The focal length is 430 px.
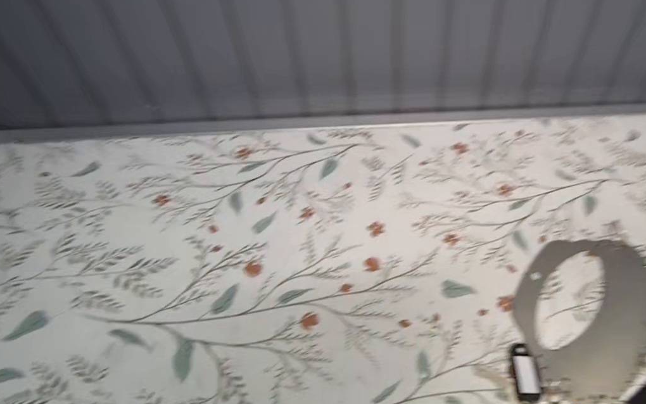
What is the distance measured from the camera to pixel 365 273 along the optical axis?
0.389 m

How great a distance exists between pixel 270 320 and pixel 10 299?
21.6cm

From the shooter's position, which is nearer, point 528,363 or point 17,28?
point 528,363

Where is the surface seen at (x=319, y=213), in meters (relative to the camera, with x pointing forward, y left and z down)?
(0.443, -0.001, 0.012)

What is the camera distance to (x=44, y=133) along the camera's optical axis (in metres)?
0.595

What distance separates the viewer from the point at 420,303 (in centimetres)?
36.1

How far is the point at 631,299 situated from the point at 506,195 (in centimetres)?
15.6

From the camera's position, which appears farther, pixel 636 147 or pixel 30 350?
pixel 636 147

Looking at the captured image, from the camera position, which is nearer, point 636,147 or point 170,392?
point 170,392

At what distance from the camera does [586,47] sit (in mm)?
485

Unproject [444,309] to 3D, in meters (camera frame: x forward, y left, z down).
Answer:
(0.352, -0.106, 0.088)

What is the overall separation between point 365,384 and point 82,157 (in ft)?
1.263

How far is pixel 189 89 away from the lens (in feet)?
1.845

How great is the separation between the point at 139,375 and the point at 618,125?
0.560 m

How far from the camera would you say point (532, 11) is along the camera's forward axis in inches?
18.24

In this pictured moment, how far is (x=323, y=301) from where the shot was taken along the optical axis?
1.236 feet

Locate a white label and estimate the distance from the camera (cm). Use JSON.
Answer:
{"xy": [526, 375], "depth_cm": 30.1}

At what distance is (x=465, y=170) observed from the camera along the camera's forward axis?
0.457 m
